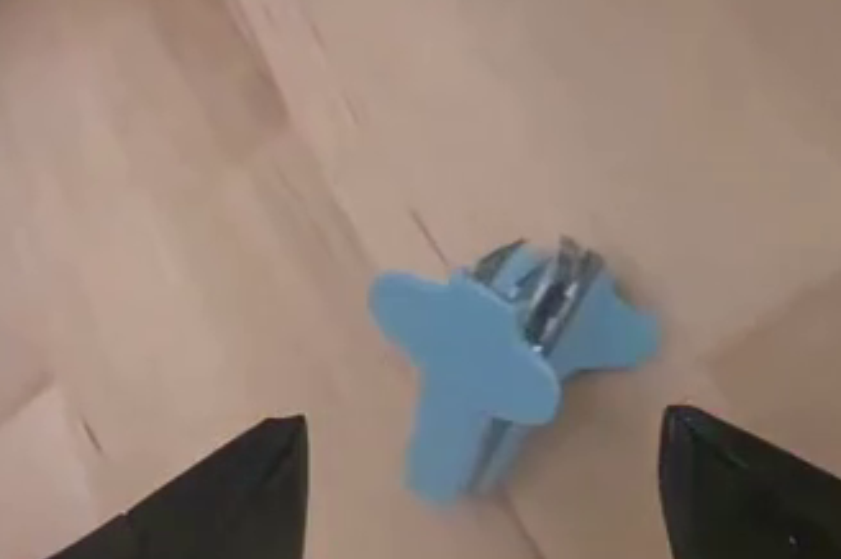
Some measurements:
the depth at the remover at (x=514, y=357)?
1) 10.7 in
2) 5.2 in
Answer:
2) 5.2 in
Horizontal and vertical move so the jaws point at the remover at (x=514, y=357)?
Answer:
Right by 0.2 in, up by 0.0 in.
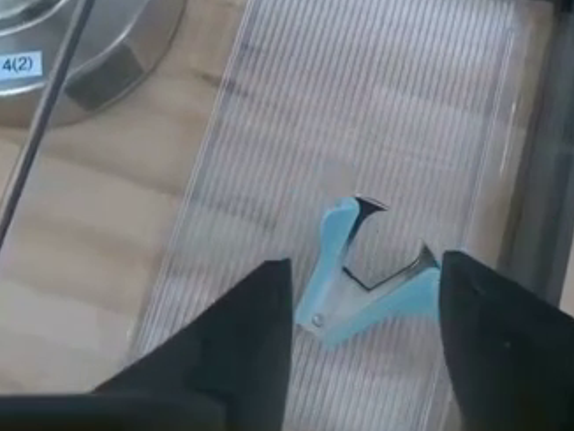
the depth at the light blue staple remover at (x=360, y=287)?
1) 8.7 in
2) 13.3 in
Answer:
1) 8.7 in
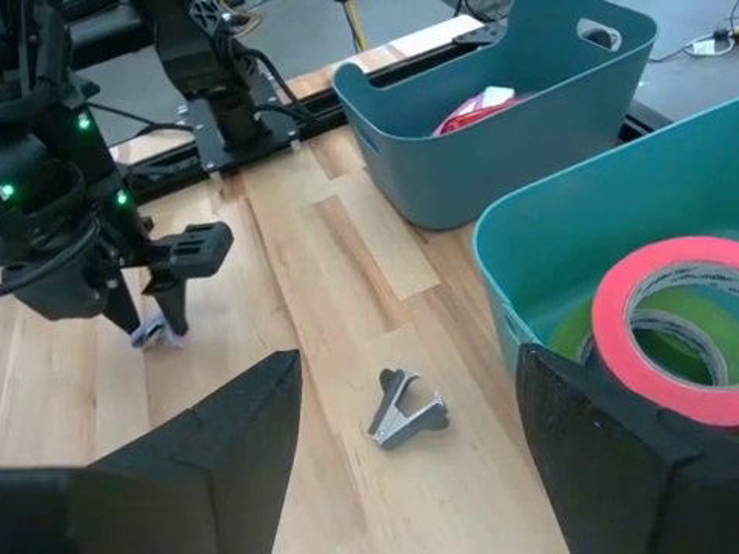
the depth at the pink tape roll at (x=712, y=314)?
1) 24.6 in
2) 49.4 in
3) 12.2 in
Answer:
3) 12.2 in
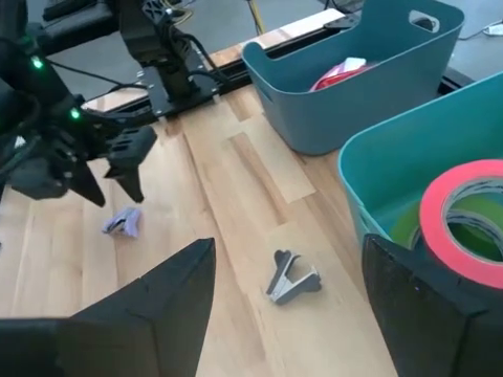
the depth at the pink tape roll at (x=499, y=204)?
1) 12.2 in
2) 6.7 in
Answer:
1) 12.2 in
